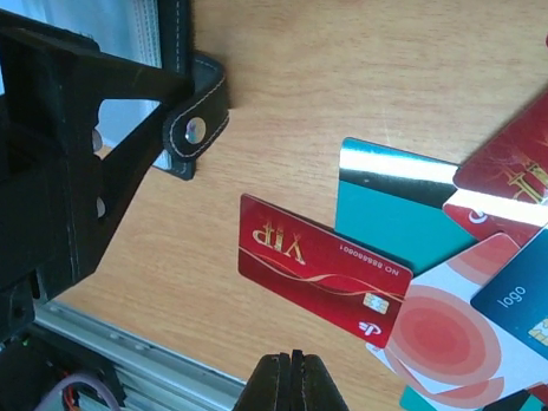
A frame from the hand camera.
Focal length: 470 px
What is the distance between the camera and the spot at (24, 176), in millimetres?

101 millimetres.

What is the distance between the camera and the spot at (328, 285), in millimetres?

216 millimetres.

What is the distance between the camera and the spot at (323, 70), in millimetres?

164 millimetres.

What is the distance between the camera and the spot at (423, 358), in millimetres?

206 millimetres.

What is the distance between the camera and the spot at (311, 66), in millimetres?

166 millimetres.

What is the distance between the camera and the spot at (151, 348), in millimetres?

360 millimetres.

